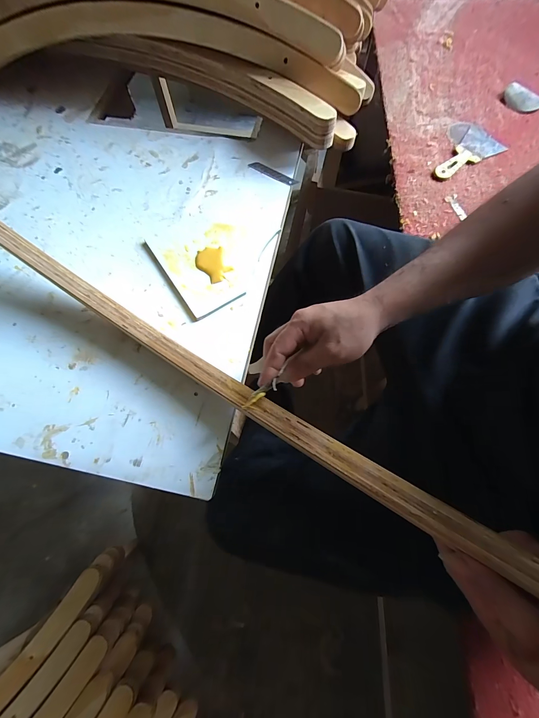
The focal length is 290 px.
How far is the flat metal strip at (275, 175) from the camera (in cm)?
54.0
